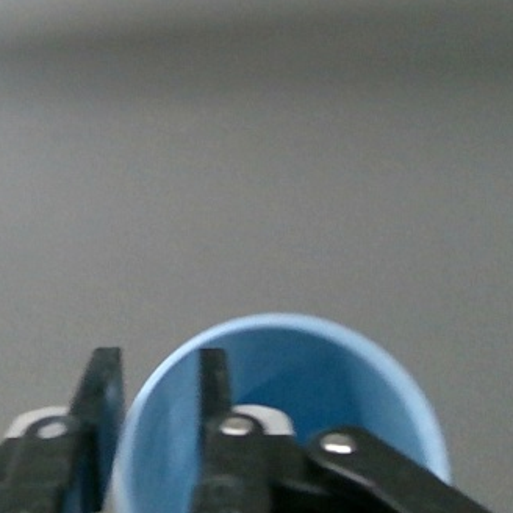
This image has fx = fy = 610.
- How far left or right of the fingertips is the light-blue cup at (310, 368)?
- 0.041 meters right.
